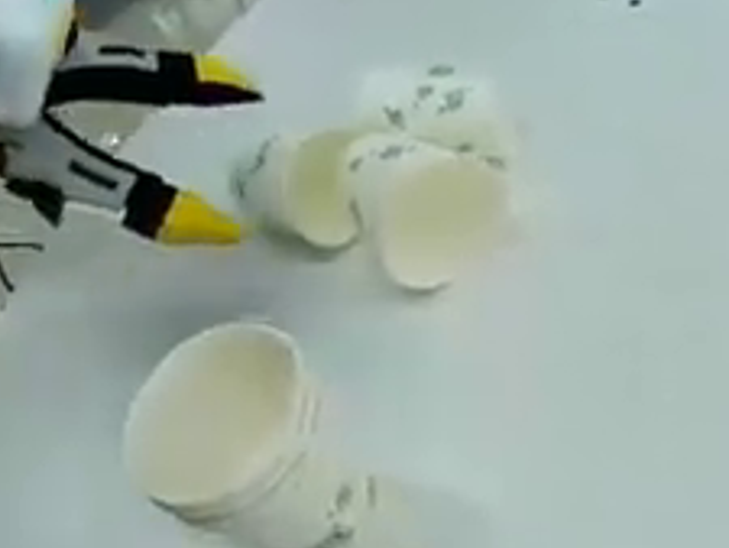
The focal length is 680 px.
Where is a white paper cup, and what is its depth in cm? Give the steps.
Pixel: (225, 423)
Edges: (159, 504), (319, 412)
Span in the image = sqrt((319 - 159)^2 + (504 - 412)^2) = 185 px
Actual span: about 6.2 cm
Distance = focal length * actual span / span in the image = 680 * 6.2 / 185 = 22.8 cm
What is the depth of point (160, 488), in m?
0.218
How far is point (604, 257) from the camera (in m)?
0.332
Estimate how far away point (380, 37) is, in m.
0.607
